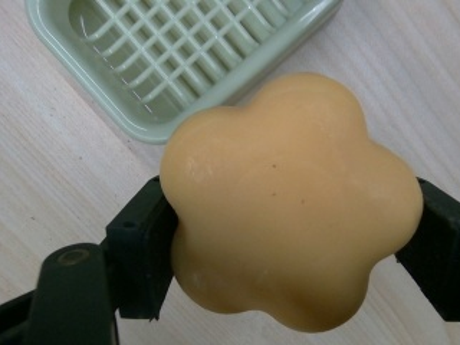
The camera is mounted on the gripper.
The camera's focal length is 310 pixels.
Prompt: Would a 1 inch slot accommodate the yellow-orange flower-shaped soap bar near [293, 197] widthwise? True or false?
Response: false

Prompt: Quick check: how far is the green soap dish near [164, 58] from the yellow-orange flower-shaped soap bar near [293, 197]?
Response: 4.3 inches

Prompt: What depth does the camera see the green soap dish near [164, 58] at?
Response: 5.7 inches

